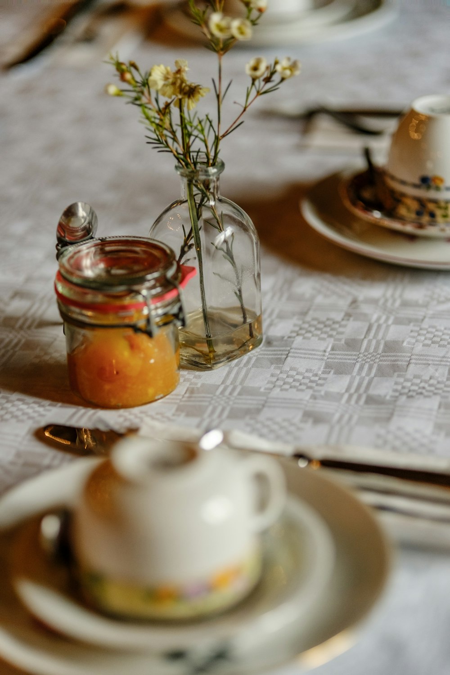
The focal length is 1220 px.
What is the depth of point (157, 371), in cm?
70.7
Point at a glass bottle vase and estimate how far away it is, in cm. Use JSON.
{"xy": [217, 269], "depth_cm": 75.5}
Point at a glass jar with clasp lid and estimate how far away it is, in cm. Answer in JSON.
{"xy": [121, 318], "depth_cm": 67.5}
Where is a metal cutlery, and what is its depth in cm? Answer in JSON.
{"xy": [341, 117], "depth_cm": 112.1}
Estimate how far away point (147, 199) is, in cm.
100.3
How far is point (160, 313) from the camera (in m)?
0.68
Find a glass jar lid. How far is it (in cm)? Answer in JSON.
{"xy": [120, 265], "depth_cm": 69.4}
